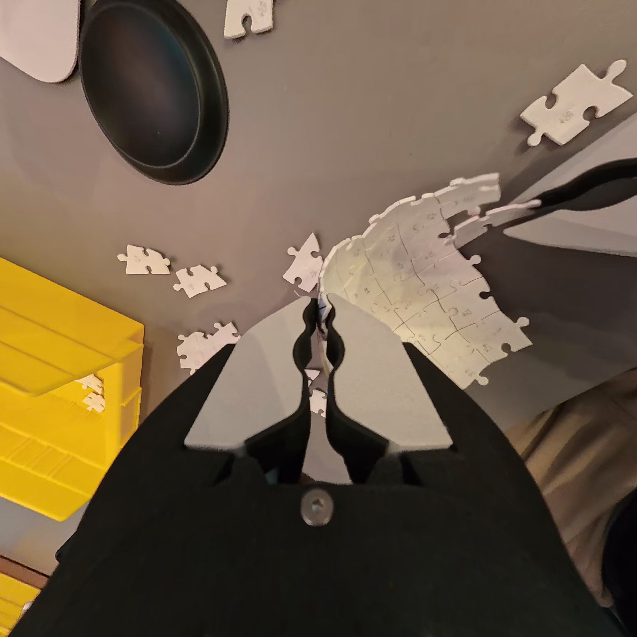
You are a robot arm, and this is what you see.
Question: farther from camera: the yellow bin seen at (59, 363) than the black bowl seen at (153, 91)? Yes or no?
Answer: yes

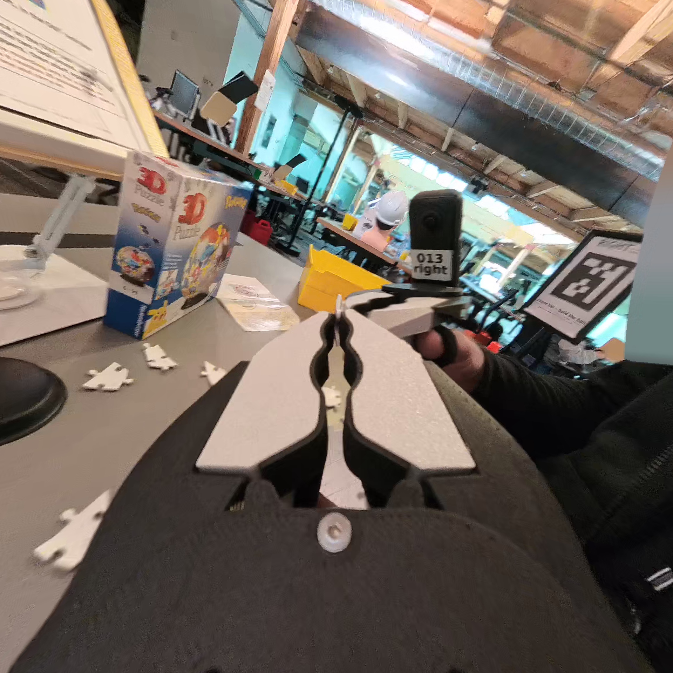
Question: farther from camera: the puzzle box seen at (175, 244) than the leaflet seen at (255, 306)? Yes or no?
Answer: no

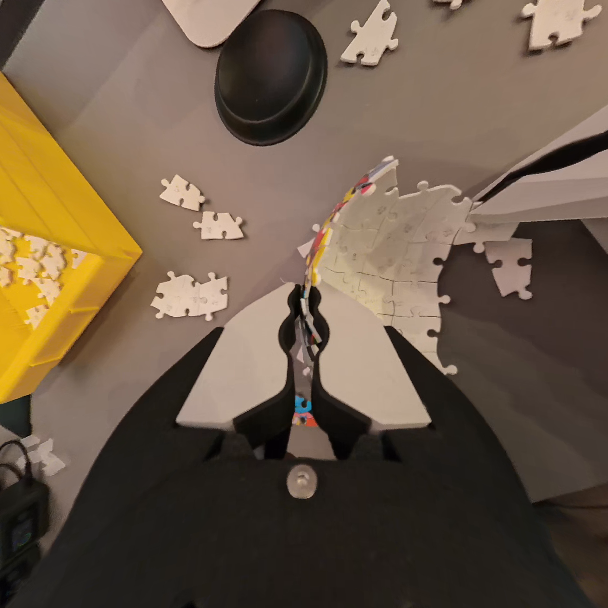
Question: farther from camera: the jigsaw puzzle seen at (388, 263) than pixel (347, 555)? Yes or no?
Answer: yes

